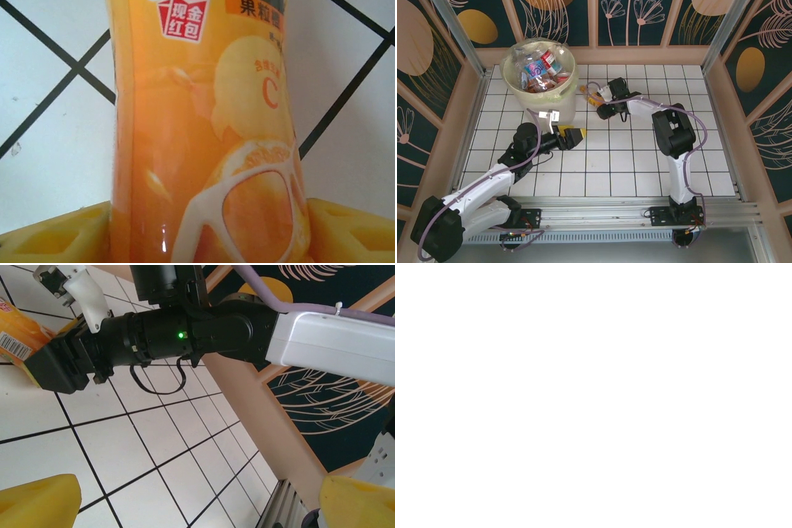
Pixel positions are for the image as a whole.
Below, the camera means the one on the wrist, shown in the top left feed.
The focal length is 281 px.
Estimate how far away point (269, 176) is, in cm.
6.3
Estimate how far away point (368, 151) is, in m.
0.117
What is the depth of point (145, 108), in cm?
6.4
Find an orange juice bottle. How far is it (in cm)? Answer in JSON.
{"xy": [200, 115], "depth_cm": 6.1}
